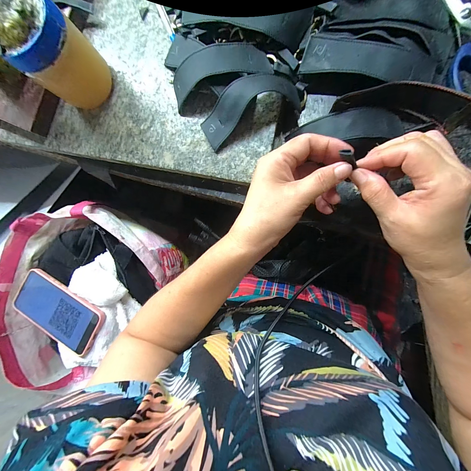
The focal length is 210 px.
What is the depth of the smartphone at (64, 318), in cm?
35.9
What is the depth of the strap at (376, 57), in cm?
22.6
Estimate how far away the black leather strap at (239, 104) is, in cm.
23.5
